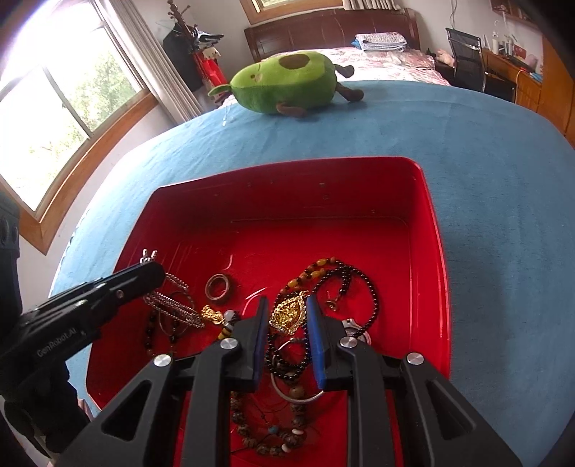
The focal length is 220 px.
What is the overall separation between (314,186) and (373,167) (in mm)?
49

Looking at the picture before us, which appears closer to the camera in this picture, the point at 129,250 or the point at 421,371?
the point at 421,371

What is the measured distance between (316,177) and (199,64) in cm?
229.3

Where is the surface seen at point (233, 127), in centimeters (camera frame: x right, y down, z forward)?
(-10.0, -22.1, 36.6)

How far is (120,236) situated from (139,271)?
0.28 m

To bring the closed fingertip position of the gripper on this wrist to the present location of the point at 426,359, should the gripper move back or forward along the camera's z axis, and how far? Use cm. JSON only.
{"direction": "back", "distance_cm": 6.7}

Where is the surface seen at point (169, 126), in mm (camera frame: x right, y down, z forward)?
(-1025, -1029, 1524)

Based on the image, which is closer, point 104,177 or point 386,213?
point 386,213

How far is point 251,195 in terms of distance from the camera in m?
0.19

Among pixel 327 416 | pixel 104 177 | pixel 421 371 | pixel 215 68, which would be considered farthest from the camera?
pixel 215 68

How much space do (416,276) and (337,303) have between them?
6.3 centimetres

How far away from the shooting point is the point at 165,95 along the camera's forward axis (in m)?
1.30

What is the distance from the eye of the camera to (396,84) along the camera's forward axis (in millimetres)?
307

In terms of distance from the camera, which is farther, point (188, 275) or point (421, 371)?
point (188, 275)

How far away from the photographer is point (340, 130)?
0.861ft

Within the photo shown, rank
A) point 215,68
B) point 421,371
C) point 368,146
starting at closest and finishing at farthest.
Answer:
point 421,371, point 368,146, point 215,68

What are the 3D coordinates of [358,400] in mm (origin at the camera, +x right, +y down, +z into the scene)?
(21, 45, 50)

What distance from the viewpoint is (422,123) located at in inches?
9.04

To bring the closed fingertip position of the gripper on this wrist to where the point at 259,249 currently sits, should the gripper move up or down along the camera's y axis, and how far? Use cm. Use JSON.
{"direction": "up", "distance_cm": 3.2}

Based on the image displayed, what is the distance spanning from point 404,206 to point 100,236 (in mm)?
538

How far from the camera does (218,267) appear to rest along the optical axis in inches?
8.25

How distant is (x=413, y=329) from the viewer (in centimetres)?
12.7

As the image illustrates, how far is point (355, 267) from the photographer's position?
0.552 feet

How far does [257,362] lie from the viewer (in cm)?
7.3

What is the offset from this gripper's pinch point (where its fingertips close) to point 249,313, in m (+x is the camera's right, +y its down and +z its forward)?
(-0.033, 0.020, 0.046)

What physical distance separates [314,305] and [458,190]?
0.620ft

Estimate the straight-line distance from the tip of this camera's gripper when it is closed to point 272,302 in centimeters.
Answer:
5.0
